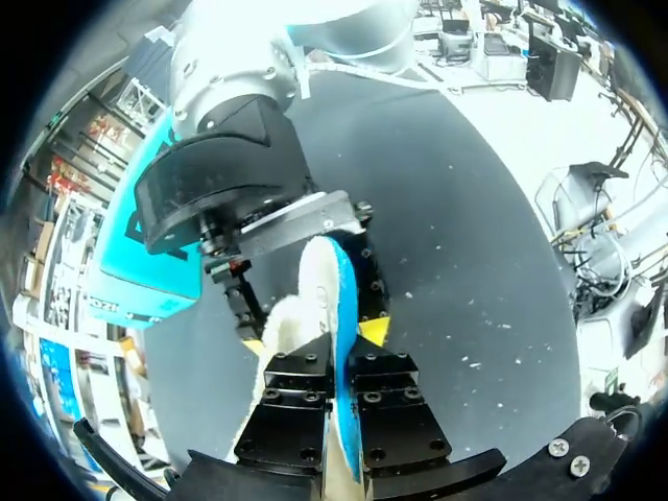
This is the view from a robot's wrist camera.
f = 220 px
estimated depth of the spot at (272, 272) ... 20.7 cm
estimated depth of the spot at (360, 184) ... 20.5 cm
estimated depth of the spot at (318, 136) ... 25.1 cm
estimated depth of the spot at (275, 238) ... 11.8 cm
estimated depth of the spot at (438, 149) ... 18.9 cm
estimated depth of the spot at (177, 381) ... 21.6 cm
